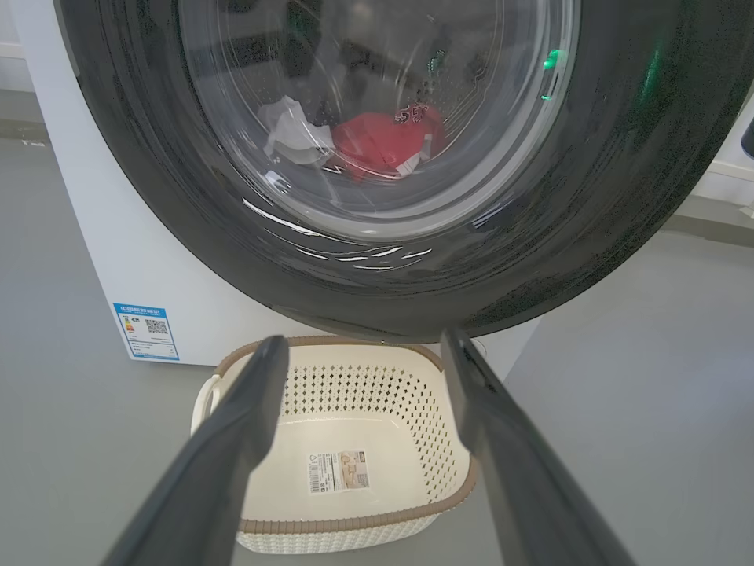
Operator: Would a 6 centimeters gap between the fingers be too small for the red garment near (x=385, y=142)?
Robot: Yes.
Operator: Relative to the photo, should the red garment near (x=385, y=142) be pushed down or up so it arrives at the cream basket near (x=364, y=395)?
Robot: Down.
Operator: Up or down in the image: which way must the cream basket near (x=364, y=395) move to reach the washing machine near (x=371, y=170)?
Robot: Up.
